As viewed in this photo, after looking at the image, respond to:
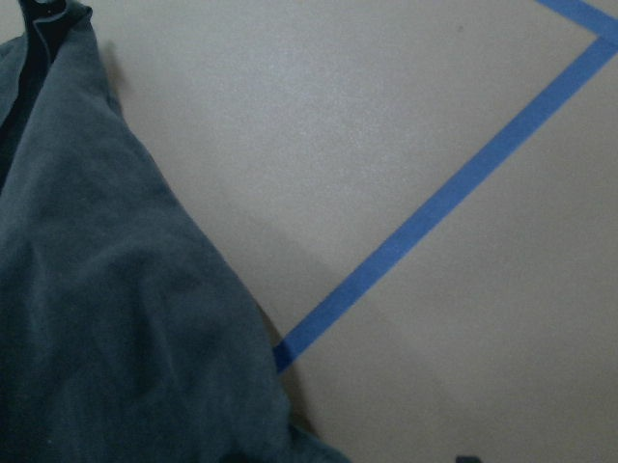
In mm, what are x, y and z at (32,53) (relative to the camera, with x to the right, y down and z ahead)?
(-144, -92, 231)

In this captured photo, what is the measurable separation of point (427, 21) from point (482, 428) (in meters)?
0.174

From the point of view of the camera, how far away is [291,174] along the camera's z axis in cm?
20.4

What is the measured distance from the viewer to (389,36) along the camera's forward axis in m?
0.211

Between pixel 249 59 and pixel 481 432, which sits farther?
pixel 249 59

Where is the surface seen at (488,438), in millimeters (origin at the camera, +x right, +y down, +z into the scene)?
(60, 71, 151)

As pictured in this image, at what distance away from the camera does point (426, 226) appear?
179 mm

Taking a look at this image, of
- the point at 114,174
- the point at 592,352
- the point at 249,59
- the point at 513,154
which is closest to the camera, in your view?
the point at 592,352

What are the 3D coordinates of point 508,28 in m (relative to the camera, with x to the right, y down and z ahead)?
(0.087, -0.088, 0.195)

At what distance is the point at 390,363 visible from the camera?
0.167 meters

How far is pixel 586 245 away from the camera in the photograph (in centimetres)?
16.1

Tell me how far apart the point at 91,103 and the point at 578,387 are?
23.9 centimetres

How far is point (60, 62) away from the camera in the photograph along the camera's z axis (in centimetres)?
22.5

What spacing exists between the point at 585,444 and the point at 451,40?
0.549ft

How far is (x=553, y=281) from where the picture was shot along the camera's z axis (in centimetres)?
16.0

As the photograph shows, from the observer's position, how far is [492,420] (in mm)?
153

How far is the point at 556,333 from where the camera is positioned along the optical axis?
0.509 ft

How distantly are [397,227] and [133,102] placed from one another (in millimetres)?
163

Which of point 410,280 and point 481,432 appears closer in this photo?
point 481,432

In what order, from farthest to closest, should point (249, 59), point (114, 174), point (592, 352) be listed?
point (249, 59) > point (114, 174) > point (592, 352)

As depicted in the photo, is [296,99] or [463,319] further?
[296,99]

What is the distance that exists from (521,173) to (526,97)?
0.110 ft

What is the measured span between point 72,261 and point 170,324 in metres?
0.048
